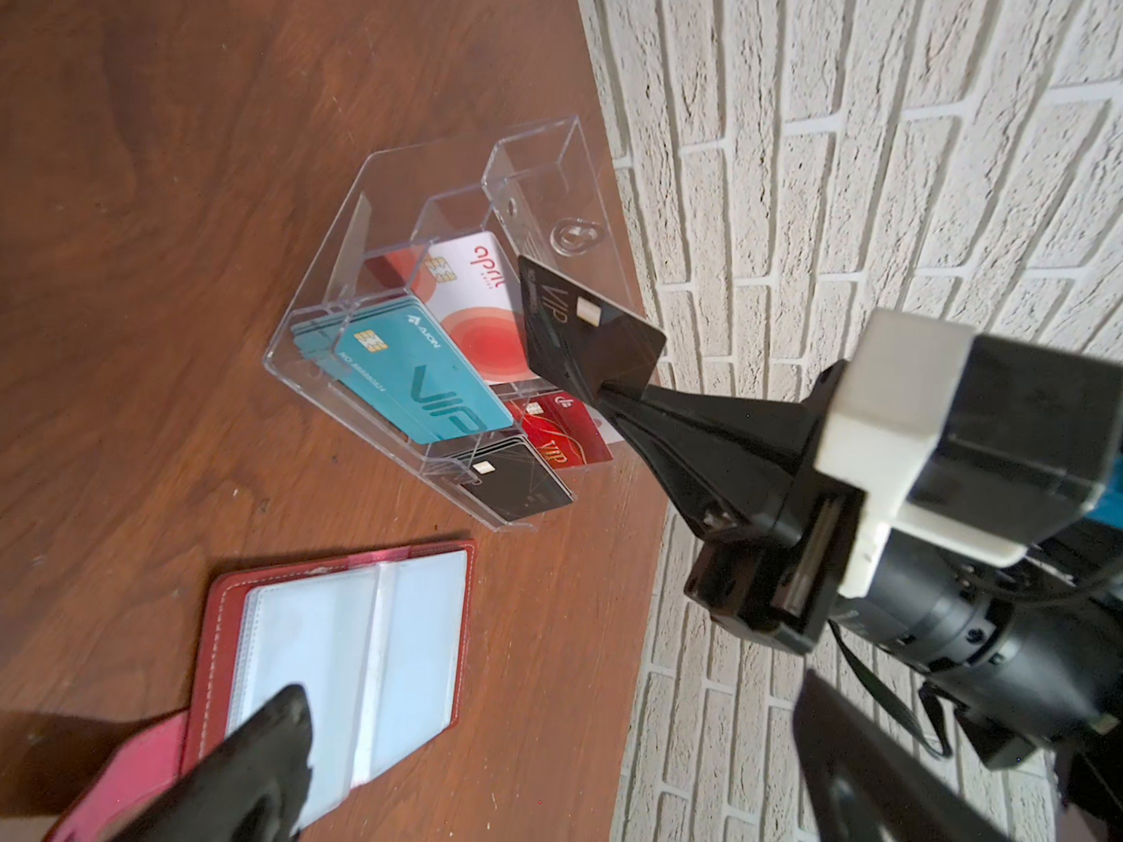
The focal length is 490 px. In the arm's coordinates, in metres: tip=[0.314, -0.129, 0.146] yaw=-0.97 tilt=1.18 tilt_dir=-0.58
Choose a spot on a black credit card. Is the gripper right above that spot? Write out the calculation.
Black credit card: pixel (589, 343)
Where the gripper would land: (140, 586)
Offset right in the picture ≈ 0.096 m
Offset up in the picture ≈ 0.069 m
Picture right, in the arm's axes = (cos(yaw), sin(yaw)) = (cos(-0.97), sin(-0.97)) = (0.565, -0.825)
Picture up, in the arm's axes = (-sin(yaw), cos(yaw)) = (0.825, 0.565)
Move = offset right × picture right + offset up × picture up = 0.096 × (0.565, -0.825) + 0.069 × (0.825, 0.565) = (0.111, -0.040) m
New position = tip + move = (0.314, -0.129) + (0.111, -0.040) = (0.425, -0.169) m
Length of the move = √(0.111² + (-0.040)²) = 0.118 m
Lined up (within 0.02 m)? 0.118 ≥ 0.02, so no
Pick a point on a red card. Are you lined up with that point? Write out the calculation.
Red card: pixel (555, 418)
Where the gripper would land: (140, 586)
Offset right in the picture ≈ 0.172 m
Offset up in the picture ≈ 0.034 m
Picture right, in the arm's axes = (cos(yaw), sin(yaw)) = (cos(-0.97), sin(-0.97)) = (0.565, -0.825)
Picture up, in the arm's axes = (-sin(yaw), cos(yaw)) = (0.825, 0.565)
Move = offset right × picture right + offset up × picture up = 0.172 × (0.565, -0.825) + 0.034 × (0.825, 0.565) = (0.125, -0.123) m
New position = tip + move = (0.314, -0.129) + (0.125, -0.123) = (0.439, -0.252) m
Length of the move = √(0.125² + (-0.123)²) = 0.175 m
Lined up (within 0.02 m)? 0.175 ≥ 0.02, so no
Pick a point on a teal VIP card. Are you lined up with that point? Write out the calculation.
Teal VIP card: pixel (395, 358)
Where the gripper would land: (140, 586)
Offset right in the picture ≈ 0.074 m
Offset up in the picture ≈ 0.064 m
Picture right, in the arm's axes = (cos(yaw), sin(yaw)) = (cos(-0.97), sin(-0.97)) = (0.565, -0.825)
Picture up, in the arm's axes = (-sin(yaw), cos(yaw)) = (0.825, 0.565)
Move = offset right × picture right + offset up × picture up = 0.074 × (0.565, -0.825) + 0.064 × (0.825, 0.565) = (0.095, -0.025) m
New position = tip + move = (0.314, -0.129) + (0.095, -0.025) = (0.409, -0.154) m
Length of the move = √(0.095² + (-0.025)²) = 0.098 m
Lined up (within 0.02 m)? 0.098 ≥ 0.02, so no
